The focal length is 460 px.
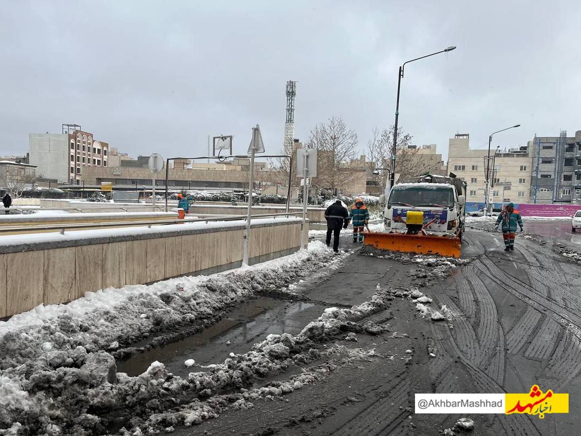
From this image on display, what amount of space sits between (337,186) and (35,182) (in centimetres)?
4422

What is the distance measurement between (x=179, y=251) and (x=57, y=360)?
3.91 metres

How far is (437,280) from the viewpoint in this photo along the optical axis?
418 inches

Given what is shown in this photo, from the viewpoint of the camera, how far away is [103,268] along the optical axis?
6597mm

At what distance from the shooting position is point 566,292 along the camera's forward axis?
31.8 feet

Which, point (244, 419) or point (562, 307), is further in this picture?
point (562, 307)

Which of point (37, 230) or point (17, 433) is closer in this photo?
point (17, 433)

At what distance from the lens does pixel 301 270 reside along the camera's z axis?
11.4m

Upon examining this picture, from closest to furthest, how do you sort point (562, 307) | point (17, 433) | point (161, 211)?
point (17, 433)
point (562, 307)
point (161, 211)

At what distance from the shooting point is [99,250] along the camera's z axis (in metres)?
6.56

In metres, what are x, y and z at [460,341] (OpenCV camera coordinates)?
(2.21, 1.61, 6.11)

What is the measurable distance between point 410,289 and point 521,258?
7948mm

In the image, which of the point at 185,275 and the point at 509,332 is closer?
the point at 509,332

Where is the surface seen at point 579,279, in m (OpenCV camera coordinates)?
(6.99, 1.49, 11.46)

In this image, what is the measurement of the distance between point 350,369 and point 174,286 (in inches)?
139

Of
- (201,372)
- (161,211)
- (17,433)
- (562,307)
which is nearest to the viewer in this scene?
(17,433)

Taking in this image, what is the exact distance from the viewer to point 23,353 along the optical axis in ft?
14.4

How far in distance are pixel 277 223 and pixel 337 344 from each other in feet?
22.3

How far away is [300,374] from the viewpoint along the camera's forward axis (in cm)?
486

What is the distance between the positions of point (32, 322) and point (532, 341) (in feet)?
20.3

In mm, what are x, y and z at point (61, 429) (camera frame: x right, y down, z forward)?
(-1773, 1632, 3538)

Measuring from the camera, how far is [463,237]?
2362cm

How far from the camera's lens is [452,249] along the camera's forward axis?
14.7m
